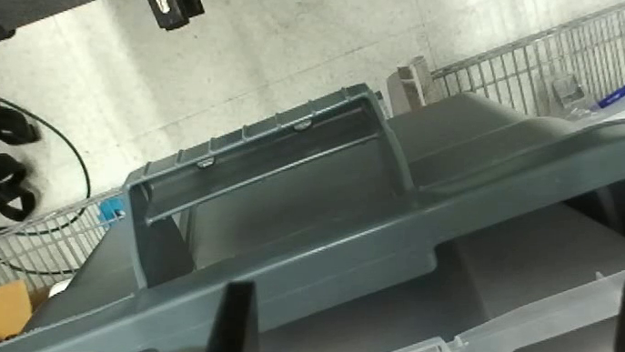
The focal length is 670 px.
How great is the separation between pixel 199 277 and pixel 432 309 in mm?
114

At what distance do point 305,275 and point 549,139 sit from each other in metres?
0.13

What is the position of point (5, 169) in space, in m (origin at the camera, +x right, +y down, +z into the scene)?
(-0.556, -0.010, 1.227)

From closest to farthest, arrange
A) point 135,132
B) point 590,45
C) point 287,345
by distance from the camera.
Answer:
point 287,345
point 590,45
point 135,132

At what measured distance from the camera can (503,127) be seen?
37.4 cm

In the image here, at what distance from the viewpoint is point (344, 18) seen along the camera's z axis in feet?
3.97

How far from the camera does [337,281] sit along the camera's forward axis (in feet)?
0.92

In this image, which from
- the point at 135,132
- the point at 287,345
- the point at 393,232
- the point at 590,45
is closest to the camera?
the point at 393,232

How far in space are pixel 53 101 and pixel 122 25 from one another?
7.80 inches

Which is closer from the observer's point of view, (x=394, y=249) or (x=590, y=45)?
(x=394, y=249)

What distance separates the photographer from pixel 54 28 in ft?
4.01

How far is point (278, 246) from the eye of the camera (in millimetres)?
288

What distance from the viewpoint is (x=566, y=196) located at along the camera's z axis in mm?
269

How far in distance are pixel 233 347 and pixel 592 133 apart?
8.18 inches

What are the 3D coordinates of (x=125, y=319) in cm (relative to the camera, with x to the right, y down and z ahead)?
(-8.0, 6.2, 28.3)

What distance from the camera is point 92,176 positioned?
130.9 centimetres

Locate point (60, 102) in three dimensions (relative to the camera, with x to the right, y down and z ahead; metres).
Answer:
(-0.467, -0.135, 1.265)

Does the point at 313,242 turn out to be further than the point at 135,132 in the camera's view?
No

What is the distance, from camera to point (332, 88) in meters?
1.25

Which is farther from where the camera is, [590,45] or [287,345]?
[590,45]

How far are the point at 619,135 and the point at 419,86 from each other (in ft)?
2.98

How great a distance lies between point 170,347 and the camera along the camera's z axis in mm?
286

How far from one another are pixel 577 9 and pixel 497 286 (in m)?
1.01
